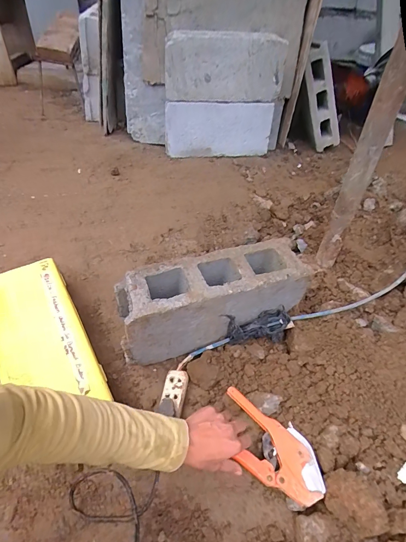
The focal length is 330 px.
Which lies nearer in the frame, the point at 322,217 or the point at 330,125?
the point at 322,217

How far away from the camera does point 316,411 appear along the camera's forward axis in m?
0.630

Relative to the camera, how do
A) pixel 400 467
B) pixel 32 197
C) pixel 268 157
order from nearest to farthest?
pixel 400 467 → pixel 32 197 → pixel 268 157

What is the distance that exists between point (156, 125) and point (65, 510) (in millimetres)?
1271

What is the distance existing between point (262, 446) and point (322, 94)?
131.1cm

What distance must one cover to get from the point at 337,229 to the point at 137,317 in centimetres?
49.6

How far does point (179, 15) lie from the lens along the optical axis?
1100 mm

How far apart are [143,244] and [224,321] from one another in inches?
14.77

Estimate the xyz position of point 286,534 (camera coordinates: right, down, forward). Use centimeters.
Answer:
(13.5, 42.3, 52.8)

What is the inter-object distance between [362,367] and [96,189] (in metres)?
0.922

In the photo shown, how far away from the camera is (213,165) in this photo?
4.217ft

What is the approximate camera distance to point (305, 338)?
2.313ft

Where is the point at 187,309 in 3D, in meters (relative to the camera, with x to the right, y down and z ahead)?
(-0.029, 0.070, 0.602)

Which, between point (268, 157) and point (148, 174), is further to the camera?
point (268, 157)

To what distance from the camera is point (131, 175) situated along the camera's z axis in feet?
3.910

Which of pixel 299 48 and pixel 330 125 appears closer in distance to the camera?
pixel 299 48

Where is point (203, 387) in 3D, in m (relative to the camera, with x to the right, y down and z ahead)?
(0.001, 0.233, 0.654)

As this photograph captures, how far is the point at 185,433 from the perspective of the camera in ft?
1.589

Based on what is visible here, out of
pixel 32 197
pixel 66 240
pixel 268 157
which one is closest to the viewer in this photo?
pixel 66 240

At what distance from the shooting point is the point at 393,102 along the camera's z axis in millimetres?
570

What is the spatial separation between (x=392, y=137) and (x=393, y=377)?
129.8 cm

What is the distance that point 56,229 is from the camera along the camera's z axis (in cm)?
93.1

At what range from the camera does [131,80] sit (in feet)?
4.038
